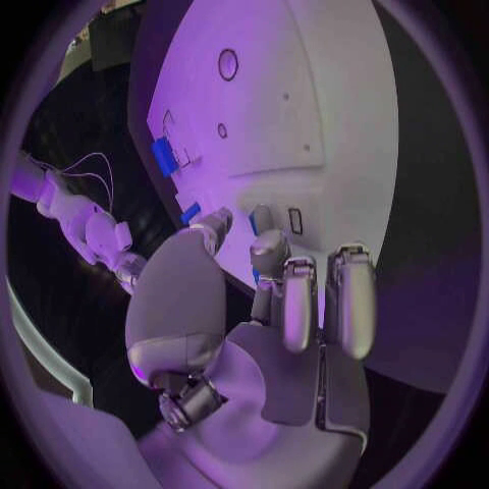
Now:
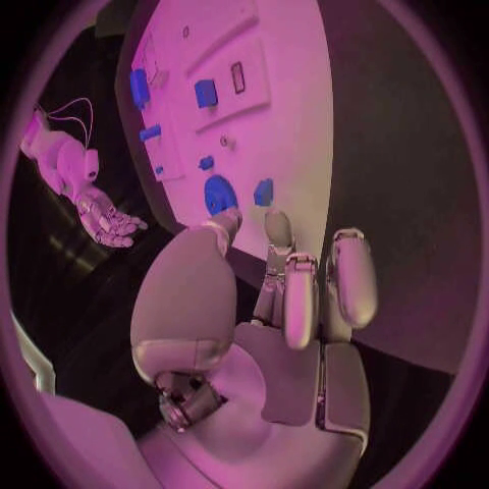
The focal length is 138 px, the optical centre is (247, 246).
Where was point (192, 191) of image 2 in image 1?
[235, 256]
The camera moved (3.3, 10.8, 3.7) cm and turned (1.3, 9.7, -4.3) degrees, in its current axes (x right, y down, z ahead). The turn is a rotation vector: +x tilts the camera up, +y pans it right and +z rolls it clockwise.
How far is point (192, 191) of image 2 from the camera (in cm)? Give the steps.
Same point in image 1: (235, 256)
Lens distortion: too large to triangulate
Depth ~ 24.7 cm
